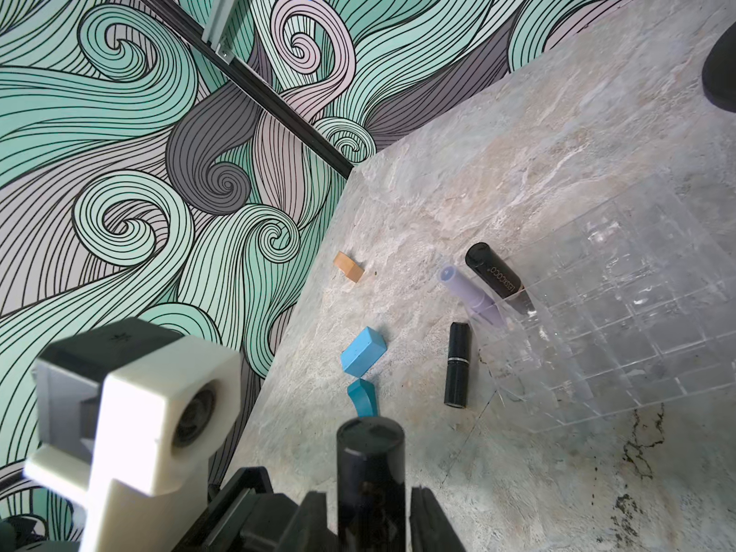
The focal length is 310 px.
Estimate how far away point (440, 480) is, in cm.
27.0
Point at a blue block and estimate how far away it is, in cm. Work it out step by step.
Position in the image: (366, 349)
Edge pixels: (345, 372), (380, 334)
Apparent size = sqrt((380 - 345)^2 + (372 - 334)^2) = 52 px
Physical size ≈ 6.2 cm
Depth = focal length * physical size / apparent size = 310 * 6.2 / 52 = 37.0 cm
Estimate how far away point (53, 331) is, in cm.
45.5
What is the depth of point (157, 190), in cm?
55.5
